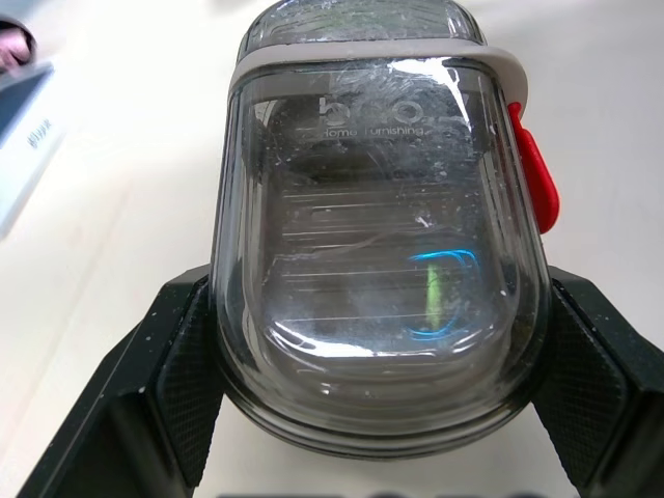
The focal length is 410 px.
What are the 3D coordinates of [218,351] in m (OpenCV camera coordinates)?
(-0.021, 0.018, 0.074)

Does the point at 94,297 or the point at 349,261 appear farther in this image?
the point at 94,297

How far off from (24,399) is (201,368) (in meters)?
0.151

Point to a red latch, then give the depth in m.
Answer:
(536, 177), 0.094 m

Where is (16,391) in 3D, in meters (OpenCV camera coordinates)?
(-0.137, 0.061, 0.175)

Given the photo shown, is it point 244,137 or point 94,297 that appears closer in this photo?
point 244,137

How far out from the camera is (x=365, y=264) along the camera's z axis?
0.080 metres

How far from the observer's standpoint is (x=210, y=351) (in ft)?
0.251

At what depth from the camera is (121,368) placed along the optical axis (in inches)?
2.34

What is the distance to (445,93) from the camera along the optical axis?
0.088 metres

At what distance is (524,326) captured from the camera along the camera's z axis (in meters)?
0.071

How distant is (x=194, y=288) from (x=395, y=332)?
38 mm

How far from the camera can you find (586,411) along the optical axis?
6.6cm

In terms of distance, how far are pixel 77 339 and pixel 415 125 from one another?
17.7cm

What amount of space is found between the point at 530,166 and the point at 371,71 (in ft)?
0.140

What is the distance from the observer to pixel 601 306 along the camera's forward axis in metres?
0.069

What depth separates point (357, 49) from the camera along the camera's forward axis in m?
0.093
